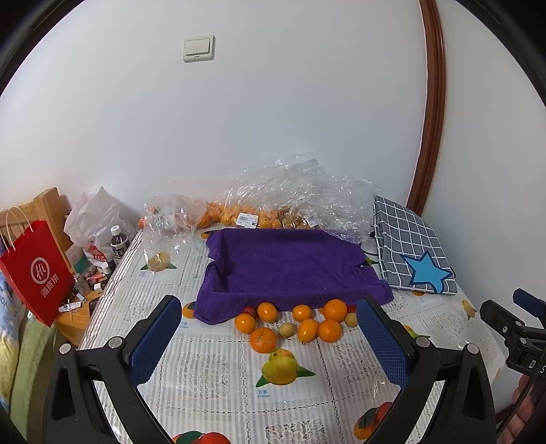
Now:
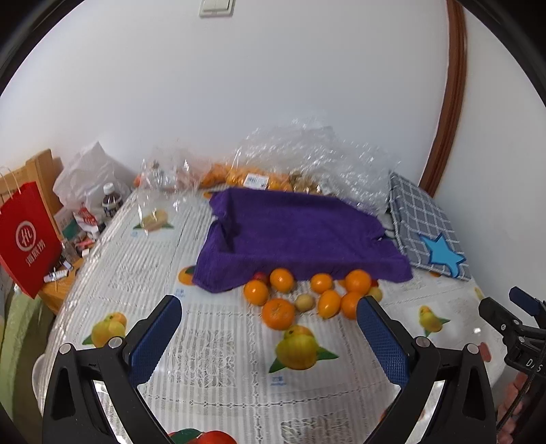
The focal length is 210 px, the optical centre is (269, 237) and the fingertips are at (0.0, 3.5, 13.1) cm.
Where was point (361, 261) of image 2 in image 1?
[341, 290]
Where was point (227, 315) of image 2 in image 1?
[223, 342]
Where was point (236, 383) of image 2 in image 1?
[230, 395]
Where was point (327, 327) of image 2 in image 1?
[306, 349]
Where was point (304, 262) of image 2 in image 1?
[288, 295]
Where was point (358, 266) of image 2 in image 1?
[336, 296]
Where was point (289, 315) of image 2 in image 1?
[271, 341]
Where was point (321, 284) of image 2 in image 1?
[301, 314]
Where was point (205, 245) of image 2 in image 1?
[203, 284]
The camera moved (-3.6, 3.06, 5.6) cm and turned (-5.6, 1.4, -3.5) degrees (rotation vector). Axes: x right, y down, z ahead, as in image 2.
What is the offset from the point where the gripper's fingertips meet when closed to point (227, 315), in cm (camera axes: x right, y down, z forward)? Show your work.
Same point in image 1: (223, 342)
Lens distortion: too large to triangulate
Depth ≈ 25.4 cm
Right of the camera ≈ -5.4 cm
Down from the camera ≈ 10.1 cm
Offset = (right, down, depth) - fingertips = (-5.4, 10.1, 25.4) - (0.0, 3.5, 13.1) = (-5.4, 6.6, 12.3) cm
Would the fingertips close on that exact spot? no
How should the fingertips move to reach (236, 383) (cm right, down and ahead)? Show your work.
Same point in image 1: (230, 395)
Lens distortion: too large to triangulate
Depth ≈ 18.6 cm
Right of the camera ≈ -3.5 cm
Down from the camera ≈ 15.9 cm
Offset = (right, down, depth) - fingertips = (-3.5, 15.9, 18.6) - (0.0, 3.5, 13.1) = (-3.5, 12.4, 5.5) cm
Would the fingertips close on that exact spot? no
